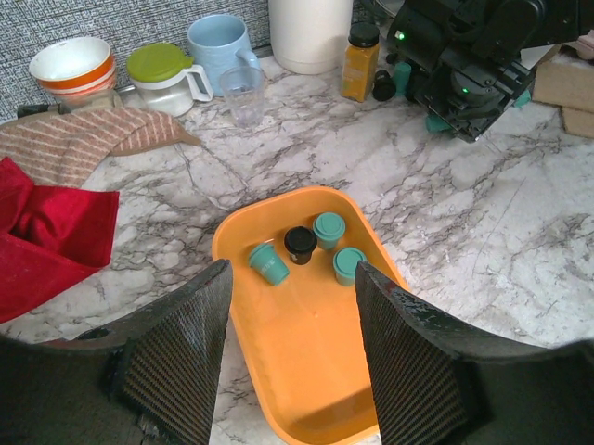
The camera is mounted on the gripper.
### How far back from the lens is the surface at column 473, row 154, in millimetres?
Its depth is about 520 millimetres.

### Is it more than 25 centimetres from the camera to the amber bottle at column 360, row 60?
Yes

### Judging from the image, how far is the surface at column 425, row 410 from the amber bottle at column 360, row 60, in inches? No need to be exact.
Estimated: 21 inches.

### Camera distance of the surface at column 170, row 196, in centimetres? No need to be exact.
Approximately 49 centimetres.

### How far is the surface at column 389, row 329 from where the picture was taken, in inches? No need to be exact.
Roughly 4 inches.

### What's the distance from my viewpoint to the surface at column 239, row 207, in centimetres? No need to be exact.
It's about 48 centimetres away.

